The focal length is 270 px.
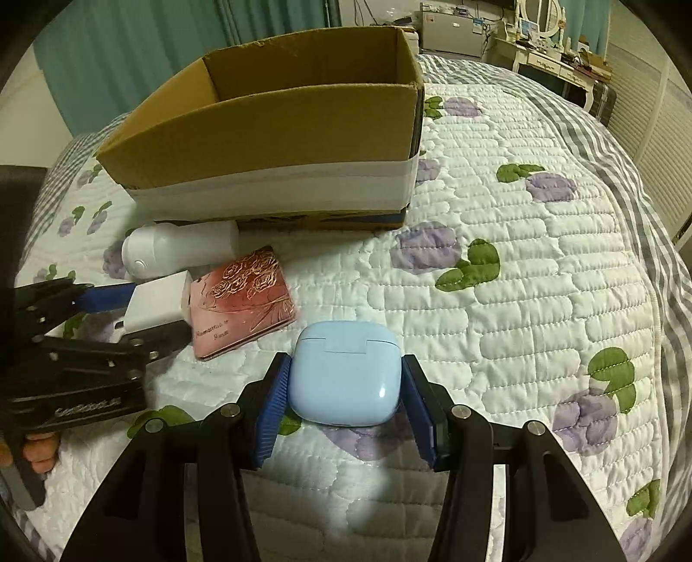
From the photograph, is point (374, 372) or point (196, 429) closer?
point (196, 429)

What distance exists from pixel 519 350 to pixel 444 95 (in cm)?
29.3

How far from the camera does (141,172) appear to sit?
5.04 inches

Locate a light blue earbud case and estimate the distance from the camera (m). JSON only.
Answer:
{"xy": [345, 373], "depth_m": 0.101}

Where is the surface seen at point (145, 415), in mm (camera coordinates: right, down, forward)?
(-106, 66, 100)

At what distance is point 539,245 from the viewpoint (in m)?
0.133

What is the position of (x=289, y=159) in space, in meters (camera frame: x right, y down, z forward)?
(-0.030, -0.069, 0.127)

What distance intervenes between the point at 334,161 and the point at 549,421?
0.578ft

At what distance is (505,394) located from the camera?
0.358ft

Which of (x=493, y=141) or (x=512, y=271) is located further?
(x=493, y=141)

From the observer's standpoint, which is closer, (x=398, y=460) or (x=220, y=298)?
(x=398, y=460)

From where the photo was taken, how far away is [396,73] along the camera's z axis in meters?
0.199

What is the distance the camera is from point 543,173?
15.7 cm

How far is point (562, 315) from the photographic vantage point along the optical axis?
0.362 feet

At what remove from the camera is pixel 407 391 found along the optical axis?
0.323 feet

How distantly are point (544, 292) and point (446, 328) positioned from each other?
6.3 cm

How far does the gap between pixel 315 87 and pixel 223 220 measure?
0.393ft

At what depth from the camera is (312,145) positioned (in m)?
0.120

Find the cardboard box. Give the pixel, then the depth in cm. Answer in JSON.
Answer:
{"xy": [277, 142], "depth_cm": 11.7}
